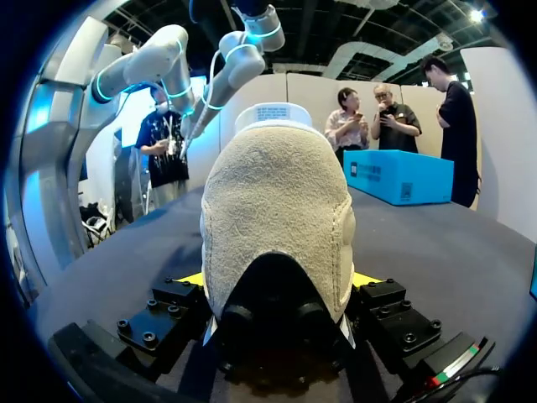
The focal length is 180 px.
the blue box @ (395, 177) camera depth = 374 mm
